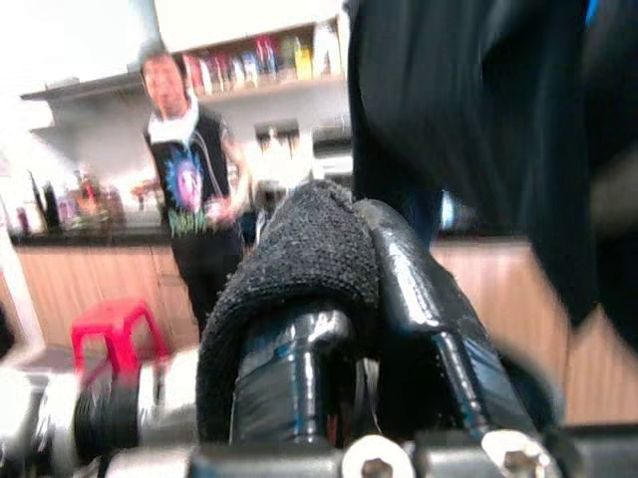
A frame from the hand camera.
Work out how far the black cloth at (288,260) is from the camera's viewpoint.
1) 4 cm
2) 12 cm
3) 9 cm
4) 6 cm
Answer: 4
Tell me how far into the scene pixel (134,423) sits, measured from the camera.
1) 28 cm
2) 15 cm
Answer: 1
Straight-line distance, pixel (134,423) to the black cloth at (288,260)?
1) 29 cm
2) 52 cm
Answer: 1
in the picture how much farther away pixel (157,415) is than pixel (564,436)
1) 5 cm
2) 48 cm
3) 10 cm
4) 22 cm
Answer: 4
